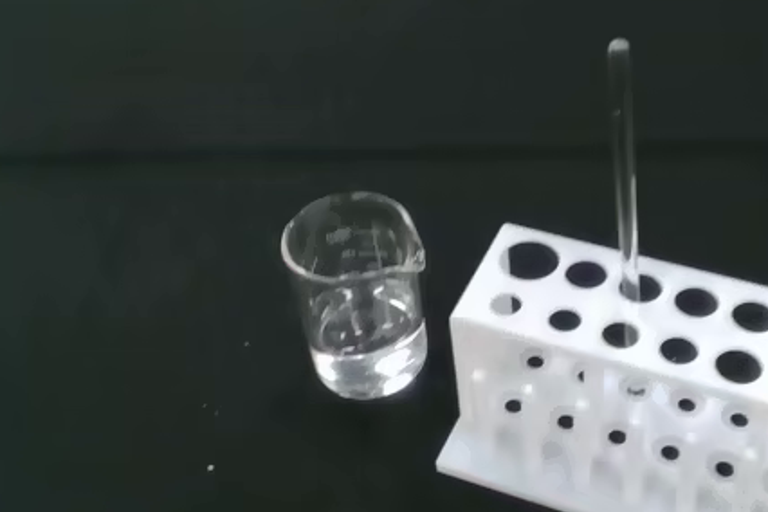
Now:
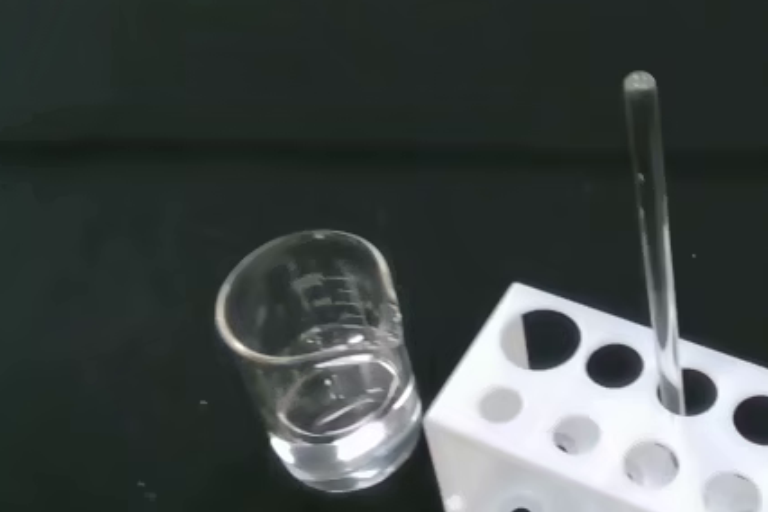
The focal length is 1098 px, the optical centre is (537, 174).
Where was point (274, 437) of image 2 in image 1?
[320, 354]
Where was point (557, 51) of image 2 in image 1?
[501, 71]
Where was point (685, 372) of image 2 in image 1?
[640, 275]
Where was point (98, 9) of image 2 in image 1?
[98, 48]
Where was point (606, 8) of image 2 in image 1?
[537, 37]
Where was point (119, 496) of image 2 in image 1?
[189, 415]
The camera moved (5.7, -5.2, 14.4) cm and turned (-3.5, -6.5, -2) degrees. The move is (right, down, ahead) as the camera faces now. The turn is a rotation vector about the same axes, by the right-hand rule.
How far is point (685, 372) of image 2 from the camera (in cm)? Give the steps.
Match in image 1: (640, 275)
Lens distortion: small
Corrected for the turn = (640, 275) rotated by (3.5, 6.5, 2) degrees = (764, 215)
Parallax in y = 215 - 372 = -157 px
Pixels from centre = 215 - 174 = 41 px
Depth = (focal length * move down - pixels from centre * move ahead) / parallax = (1098 * (-5.2) - 41 * 14.4) / (-157) = (-5709.6 - 590.4) / (-157) = -6300 / (-157) = 40.1 cm
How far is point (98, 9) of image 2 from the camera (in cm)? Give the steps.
Match in image 1: (98, 48)
Lens distortion: small
Corrected for the turn = (98, 48) rotated by (3.5, 6.5, 2) degrees = (239, -27)
Parallax in x = 239 - 98 = 141 px
Pixels from centre = 239 - 537 = -298 px
Depth = (focal length * move right - pixels from centre * move ahead) / parallax = (1098 * 5.7 - (-298) * 14.4) / 141 = (6258.6 - (-4291.2)) / 141 = 10549.8 / 141 = 74.8 cm
